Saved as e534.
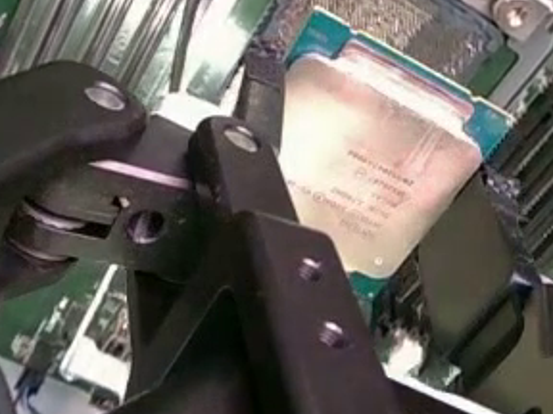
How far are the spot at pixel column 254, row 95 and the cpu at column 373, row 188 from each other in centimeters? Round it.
Around 4 centimetres.
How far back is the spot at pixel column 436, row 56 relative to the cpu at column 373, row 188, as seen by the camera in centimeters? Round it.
Around 3 centimetres.
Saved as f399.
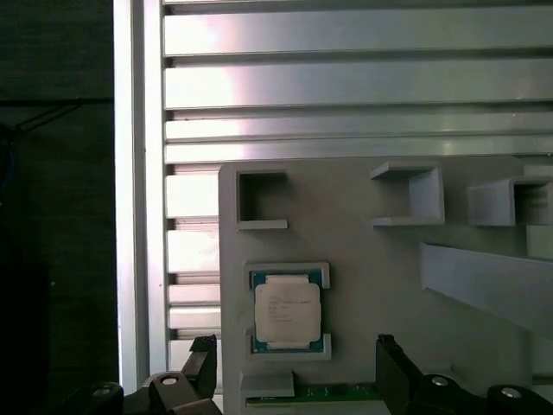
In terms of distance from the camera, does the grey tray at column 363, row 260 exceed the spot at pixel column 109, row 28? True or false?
False.
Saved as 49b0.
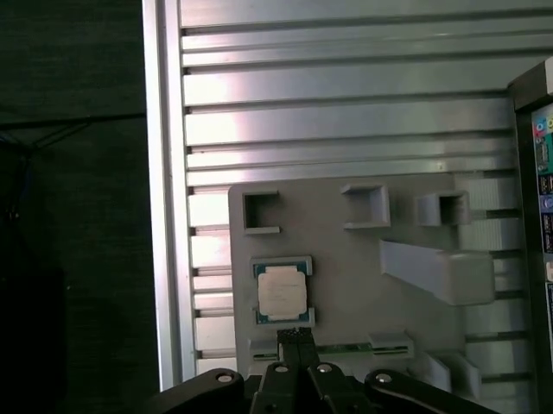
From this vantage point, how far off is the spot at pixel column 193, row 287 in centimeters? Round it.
Around 33 centimetres.
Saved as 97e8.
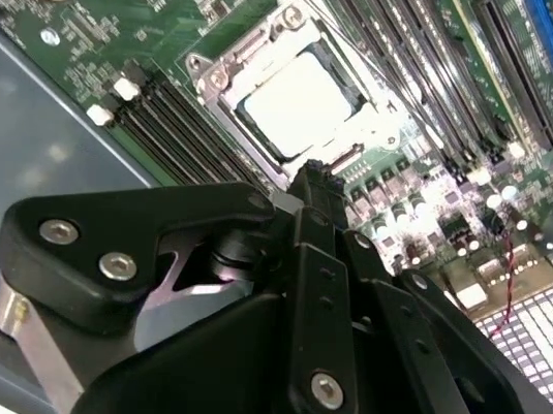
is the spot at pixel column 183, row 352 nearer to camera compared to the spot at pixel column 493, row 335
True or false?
True.
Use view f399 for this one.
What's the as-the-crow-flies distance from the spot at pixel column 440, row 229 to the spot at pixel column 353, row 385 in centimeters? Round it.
Around 12 centimetres.
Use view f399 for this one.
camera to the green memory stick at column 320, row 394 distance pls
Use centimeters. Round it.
Around 22 centimetres.
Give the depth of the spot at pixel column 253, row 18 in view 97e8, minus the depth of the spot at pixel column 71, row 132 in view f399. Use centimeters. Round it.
-91 centimetres.
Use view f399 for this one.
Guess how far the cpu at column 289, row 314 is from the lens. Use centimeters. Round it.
Around 22 centimetres.
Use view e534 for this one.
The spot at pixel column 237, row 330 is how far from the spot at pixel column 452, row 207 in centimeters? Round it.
Around 8 centimetres.
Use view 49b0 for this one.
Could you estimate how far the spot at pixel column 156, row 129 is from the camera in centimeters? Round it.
Around 34 centimetres.
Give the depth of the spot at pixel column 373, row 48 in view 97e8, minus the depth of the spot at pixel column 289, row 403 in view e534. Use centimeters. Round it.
13 centimetres.
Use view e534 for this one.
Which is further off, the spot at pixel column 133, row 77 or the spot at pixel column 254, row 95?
The spot at pixel column 133, row 77.
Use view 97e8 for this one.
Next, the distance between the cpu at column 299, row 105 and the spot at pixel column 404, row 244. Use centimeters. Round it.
Around 11 centimetres.
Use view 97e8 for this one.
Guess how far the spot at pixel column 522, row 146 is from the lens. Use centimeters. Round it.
Around 20 centimetres.
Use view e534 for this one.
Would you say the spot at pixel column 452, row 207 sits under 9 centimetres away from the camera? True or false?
False.
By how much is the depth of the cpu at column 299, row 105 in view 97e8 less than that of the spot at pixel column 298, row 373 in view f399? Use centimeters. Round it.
3 centimetres.
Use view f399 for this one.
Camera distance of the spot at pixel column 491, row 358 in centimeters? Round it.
Around 24 centimetres.
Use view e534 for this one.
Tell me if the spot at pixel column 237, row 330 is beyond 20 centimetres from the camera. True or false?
False.
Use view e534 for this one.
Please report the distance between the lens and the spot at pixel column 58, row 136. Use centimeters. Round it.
Around 9 centimetres.
